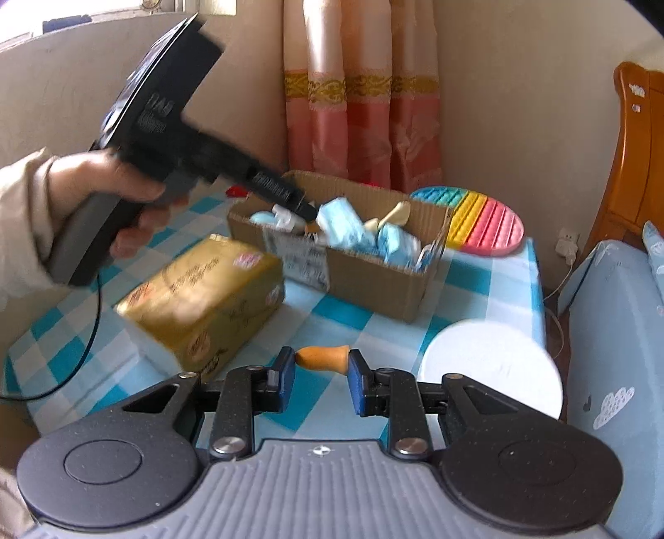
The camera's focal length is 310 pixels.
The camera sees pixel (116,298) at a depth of 13 inches.
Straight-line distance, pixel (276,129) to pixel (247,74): 7 inches.
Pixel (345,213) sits 13 inches from the camera.
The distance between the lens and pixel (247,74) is 20 inches.
